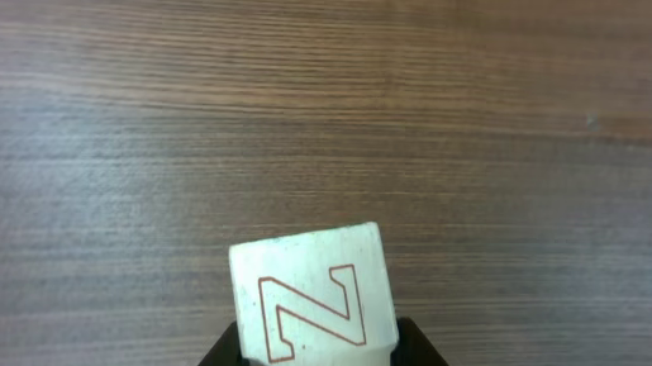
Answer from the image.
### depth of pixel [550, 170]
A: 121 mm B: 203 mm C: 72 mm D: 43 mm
B

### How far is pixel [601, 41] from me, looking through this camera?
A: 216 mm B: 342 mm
A

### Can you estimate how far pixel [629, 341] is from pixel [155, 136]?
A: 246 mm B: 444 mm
A

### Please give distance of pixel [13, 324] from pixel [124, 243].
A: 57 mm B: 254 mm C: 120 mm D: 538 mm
A

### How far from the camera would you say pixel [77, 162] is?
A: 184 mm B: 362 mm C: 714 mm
A

